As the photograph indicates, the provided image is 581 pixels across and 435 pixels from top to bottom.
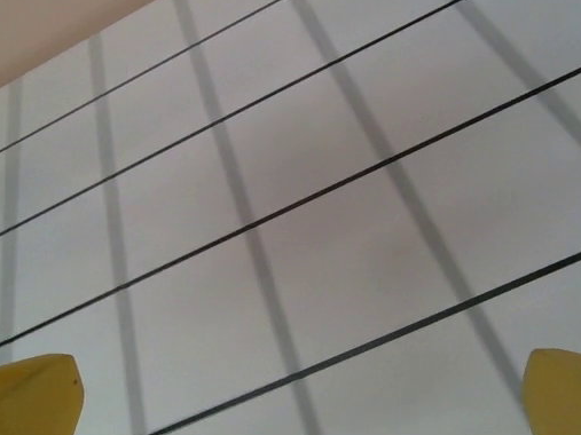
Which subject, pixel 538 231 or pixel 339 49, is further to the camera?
pixel 339 49

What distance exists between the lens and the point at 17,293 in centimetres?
34.3

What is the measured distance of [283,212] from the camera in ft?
0.978

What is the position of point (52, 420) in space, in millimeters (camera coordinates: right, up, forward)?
(-44, -38, 84)

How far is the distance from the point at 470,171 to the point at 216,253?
166mm

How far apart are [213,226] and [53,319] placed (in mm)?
136

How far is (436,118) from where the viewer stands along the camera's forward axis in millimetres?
288

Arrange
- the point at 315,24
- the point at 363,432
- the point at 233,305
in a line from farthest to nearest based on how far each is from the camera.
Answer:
1. the point at 315,24
2. the point at 233,305
3. the point at 363,432

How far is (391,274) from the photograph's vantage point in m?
0.254

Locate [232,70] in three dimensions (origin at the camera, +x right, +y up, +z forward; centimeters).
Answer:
(-4.8, 12.2, 37.2)

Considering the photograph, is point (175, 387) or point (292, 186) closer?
point (175, 387)

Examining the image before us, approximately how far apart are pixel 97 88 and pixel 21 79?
12.1cm

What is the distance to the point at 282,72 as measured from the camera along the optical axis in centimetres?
35.1

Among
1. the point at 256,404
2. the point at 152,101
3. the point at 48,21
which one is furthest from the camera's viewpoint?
the point at 48,21

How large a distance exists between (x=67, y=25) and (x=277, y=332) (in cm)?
40.4

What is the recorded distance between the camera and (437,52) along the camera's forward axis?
1.017 feet

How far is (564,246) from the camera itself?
0.230 metres

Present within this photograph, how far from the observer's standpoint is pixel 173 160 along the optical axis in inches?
13.72

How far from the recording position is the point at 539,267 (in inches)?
9.06

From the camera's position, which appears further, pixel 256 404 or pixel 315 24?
pixel 315 24

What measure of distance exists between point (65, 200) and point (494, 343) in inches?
13.08

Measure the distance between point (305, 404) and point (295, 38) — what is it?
0.273 metres

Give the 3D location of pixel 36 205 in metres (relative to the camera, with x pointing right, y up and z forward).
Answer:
(-0.215, 0.010, 0.380)
